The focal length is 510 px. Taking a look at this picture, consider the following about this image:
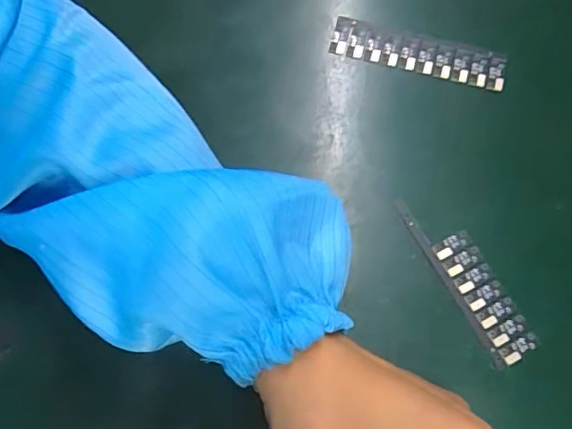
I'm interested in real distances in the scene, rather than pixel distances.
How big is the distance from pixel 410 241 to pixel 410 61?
0.351ft

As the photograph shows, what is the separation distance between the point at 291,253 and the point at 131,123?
0.271ft

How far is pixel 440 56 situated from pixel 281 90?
0.308ft

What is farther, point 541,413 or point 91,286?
point 541,413

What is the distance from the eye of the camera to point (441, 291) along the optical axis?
257 millimetres

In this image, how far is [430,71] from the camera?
30.4cm

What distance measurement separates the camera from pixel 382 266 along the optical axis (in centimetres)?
26.3

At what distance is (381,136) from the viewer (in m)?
0.287

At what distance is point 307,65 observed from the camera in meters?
0.302

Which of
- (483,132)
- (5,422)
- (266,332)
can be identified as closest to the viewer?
(266,332)

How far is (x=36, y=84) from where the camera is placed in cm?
21.2

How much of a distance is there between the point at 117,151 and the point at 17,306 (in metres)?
0.112

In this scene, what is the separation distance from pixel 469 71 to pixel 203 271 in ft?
0.700

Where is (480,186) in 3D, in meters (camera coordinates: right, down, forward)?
(0.106, -0.014, 0.282)

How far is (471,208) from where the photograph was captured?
278 mm

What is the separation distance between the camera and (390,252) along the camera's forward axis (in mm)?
264

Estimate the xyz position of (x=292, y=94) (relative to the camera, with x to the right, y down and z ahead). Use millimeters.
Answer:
(3, -65, 295)

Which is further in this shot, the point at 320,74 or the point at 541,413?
the point at 320,74

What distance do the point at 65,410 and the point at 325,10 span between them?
0.864 feet

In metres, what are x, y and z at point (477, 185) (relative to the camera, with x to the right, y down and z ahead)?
(0.105, -0.015, 0.282)

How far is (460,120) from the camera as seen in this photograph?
0.294 meters

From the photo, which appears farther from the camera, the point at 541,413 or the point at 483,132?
the point at 483,132

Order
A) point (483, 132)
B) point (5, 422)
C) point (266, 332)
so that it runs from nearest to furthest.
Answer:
1. point (266, 332)
2. point (5, 422)
3. point (483, 132)
